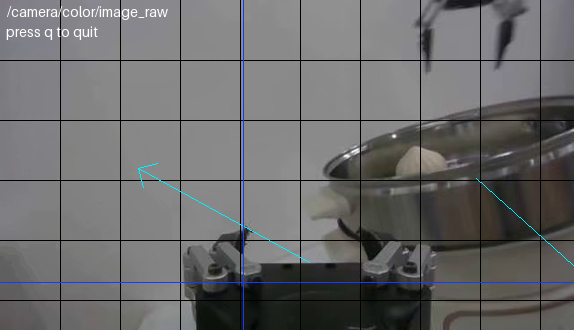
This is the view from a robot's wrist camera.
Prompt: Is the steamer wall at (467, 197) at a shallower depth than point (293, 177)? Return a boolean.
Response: True

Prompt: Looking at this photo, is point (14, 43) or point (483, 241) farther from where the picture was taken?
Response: Point (14, 43)

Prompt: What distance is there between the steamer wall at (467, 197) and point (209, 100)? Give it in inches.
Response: ~20.0 in

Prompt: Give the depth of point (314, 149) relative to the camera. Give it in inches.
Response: ~26.7 in

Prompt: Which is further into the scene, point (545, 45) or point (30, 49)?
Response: Point (545, 45)

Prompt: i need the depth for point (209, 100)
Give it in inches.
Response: ~24.2 in

